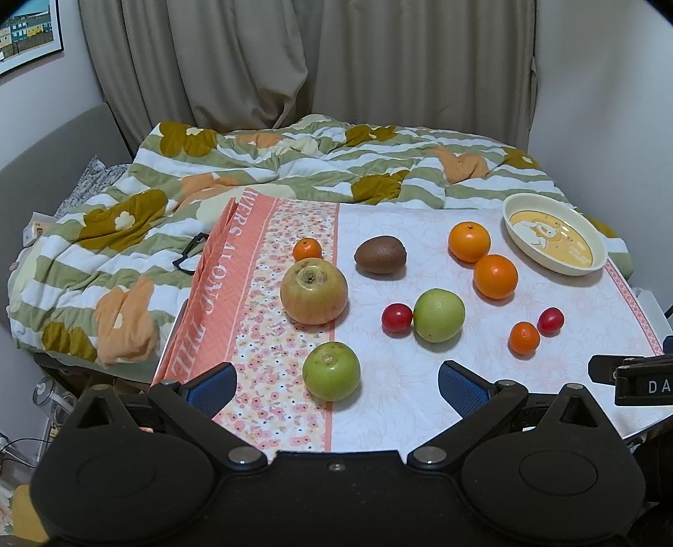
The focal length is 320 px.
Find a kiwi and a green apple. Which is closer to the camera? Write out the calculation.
Kiwi: at (384, 253), depth ≈ 37.3 cm
Green apple: at (330, 369), depth ≈ 26.0 cm
Comparison: 26.0 < 37.3
Closer to the camera: green apple
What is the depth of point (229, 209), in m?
0.48
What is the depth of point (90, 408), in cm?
6.9
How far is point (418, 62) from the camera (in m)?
1.13
